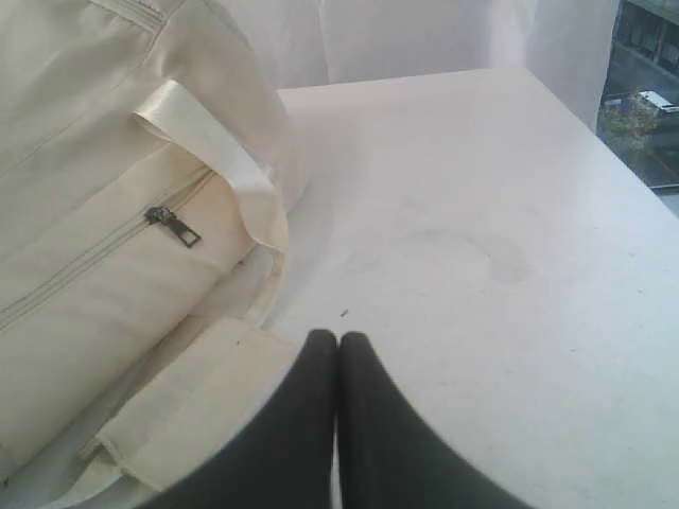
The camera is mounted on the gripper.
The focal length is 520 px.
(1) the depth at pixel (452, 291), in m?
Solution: 0.362 meters
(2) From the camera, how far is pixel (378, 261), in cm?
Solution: 39.8 centimeters
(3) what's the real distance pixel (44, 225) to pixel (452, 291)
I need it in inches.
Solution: 10.1 inches
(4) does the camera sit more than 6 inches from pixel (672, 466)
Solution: Yes
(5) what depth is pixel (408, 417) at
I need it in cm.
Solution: 8.3 centimeters
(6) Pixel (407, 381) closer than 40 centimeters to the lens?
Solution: Yes
